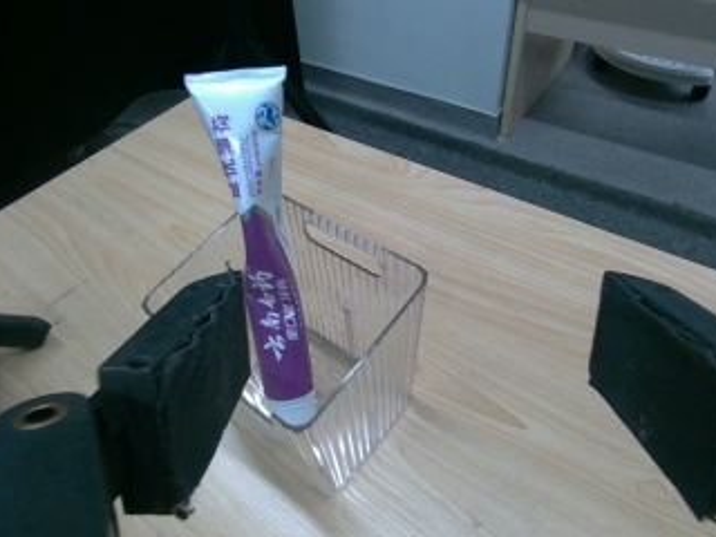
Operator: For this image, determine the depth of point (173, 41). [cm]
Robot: 153.4 cm
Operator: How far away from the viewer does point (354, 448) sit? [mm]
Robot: 249 mm
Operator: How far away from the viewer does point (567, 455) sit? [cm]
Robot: 27.2 cm
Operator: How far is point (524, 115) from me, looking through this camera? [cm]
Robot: 151.3 cm
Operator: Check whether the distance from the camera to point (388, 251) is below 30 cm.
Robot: yes
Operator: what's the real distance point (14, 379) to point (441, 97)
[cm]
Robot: 138.4 cm
